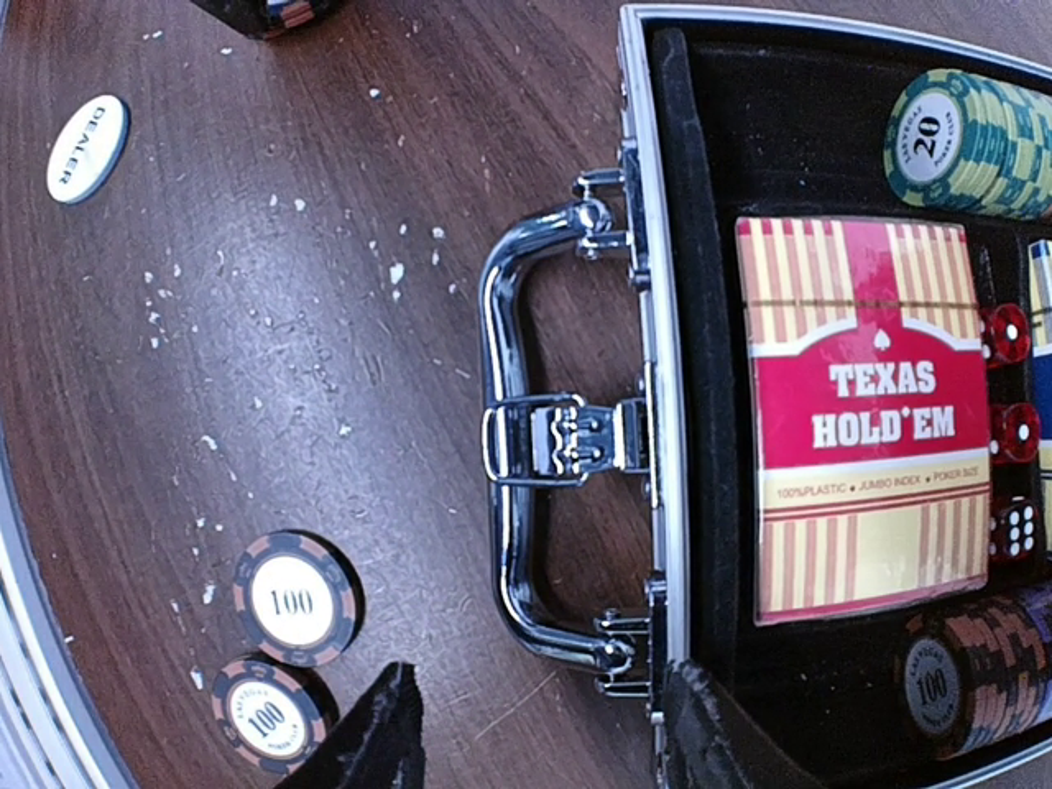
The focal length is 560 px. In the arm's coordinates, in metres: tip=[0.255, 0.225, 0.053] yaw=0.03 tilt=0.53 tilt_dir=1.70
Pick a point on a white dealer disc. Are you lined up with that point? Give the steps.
White dealer disc: pixel (86, 152)
Spot straight below the gripper: (549, 645)
Offset right in the image: about -0.178 m
Offset up in the image: about 0.159 m
Image right, in the arm's axes = (cos(yaw), sin(yaw)) = (cos(0.03), sin(0.03)) = (1.000, 0.030)
Image up, in the arm's axes = (-sin(yaw), cos(yaw)) = (-0.030, 1.000)
Move = offset right * image right + offset up * image up = -0.178 * (1.000, 0.030) + 0.159 * (-0.030, 1.000) = (-0.183, 0.154) m
Goal = tip + move = (0.255, 0.225) + (-0.183, 0.154) = (0.072, 0.379) m
Length of the move = sqrt((-0.183)^2 + 0.154^2) = 0.239 m
Lined up (within 0.02 m)? 0.239 >= 0.02, so no
